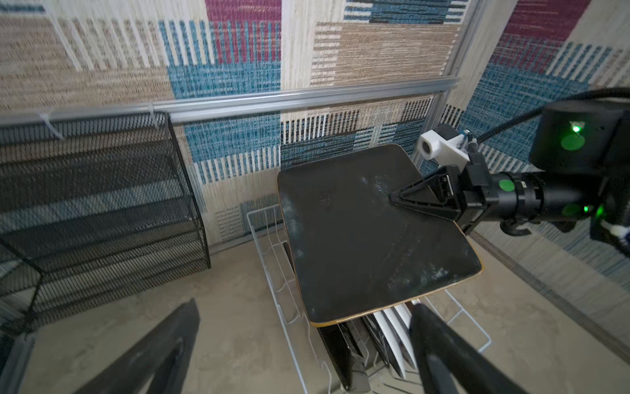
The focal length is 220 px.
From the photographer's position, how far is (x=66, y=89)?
0.343 m

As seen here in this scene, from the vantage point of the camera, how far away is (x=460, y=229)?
277 mm

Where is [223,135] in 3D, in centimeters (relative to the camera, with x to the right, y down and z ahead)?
(-17.8, -11.8, 50.1)

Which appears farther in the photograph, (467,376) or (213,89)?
(213,89)

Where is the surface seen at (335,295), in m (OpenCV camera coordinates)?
(0.035, 0.106, 0.237)

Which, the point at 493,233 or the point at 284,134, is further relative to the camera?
the point at 493,233

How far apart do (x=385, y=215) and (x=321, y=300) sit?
12.8cm

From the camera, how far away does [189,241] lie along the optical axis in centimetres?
55.7

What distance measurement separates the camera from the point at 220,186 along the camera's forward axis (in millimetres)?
569

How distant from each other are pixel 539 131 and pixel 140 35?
55.0 cm

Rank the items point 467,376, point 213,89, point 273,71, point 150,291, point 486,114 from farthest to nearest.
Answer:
1. point 486,114
2. point 150,291
3. point 273,71
4. point 213,89
5. point 467,376

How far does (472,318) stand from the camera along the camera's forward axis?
1.699 ft

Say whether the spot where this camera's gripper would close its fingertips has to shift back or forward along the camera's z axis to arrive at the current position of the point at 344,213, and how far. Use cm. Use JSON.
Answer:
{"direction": "forward", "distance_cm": 19.9}

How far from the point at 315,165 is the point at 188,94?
11.21 inches

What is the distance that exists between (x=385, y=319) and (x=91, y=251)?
1.985ft

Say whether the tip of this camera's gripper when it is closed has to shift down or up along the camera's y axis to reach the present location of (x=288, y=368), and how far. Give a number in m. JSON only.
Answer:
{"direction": "down", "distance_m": 0.277}

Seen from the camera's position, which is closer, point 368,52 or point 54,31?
point 54,31

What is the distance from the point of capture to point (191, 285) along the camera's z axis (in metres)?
0.549

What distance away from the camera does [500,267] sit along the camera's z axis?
24.85 inches

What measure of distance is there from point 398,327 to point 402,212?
0.180 m

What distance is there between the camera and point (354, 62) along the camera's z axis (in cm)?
54.0

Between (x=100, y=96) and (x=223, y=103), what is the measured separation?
195mm

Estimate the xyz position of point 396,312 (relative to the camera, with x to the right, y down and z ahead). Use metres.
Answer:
(0.150, 0.182, 0.351)

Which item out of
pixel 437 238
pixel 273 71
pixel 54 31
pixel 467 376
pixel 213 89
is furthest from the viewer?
pixel 273 71

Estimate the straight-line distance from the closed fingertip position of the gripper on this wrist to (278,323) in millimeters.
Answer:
462

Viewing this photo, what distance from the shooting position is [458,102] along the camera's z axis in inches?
27.56

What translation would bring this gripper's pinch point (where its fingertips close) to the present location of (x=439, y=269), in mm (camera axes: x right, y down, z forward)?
(150, 29, 145)
